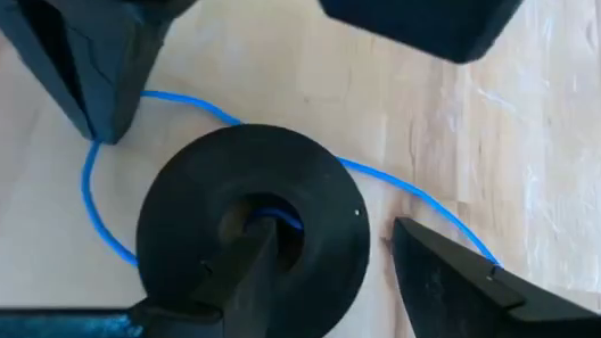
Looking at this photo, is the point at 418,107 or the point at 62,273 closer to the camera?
the point at 62,273

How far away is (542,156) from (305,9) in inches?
5.19

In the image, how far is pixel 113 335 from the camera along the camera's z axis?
34 mm

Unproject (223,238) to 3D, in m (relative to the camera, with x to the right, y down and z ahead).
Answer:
(-0.022, 0.020, 0.106)

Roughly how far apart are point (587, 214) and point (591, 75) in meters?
0.08

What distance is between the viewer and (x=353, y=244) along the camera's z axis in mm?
109

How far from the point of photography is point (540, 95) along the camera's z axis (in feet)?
0.60

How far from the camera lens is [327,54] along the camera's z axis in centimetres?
15.6

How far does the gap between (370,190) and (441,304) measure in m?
0.08

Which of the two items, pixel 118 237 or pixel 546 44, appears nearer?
pixel 118 237

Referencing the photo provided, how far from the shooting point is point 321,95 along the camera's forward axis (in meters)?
0.15

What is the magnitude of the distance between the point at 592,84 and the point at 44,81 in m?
0.25

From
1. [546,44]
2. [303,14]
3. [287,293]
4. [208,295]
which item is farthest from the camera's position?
[546,44]

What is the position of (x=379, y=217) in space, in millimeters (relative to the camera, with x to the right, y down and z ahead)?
(32, 20, 147)

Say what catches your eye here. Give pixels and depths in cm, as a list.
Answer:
- black spool (327, 225): 10.8 cm

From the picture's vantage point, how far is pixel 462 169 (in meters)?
0.16

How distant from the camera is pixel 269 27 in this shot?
15.1 centimetres

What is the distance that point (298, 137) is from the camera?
0.372ft
